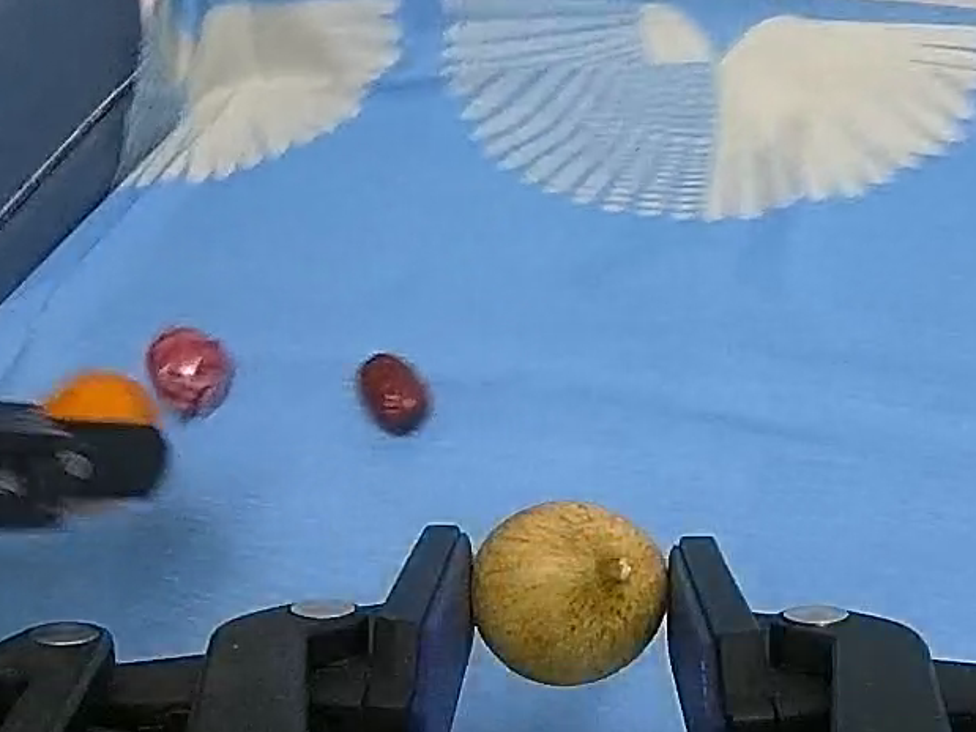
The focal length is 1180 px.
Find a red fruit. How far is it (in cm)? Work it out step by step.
Location: (193, 368)
Endpoints: (155, 338), (222, 405)
Span in pixels = √((222 - 155)² + (405 - 338)²) = 95 px
Real span ≈ 3.7 cm
Distance from the camera = focal length × real span / span in pixels = 1180 × 3.7 / 95 = 46.0 cm
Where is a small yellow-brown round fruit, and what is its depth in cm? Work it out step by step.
Location: (571, 593)
Endpoints: (570, 502), (570, 687)
Span in pixels = 687 - 502 = 185 px
Real span ≈ 2.1 cm
Distance from the camera = focal length × real span / span in pixels = 1180 × 2.1 / 185 = 13.4 cm
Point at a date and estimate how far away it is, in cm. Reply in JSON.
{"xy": [394, 392], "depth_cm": 41.2}
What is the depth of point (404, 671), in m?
0.097
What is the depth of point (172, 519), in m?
0.400
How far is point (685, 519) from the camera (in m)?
0.372
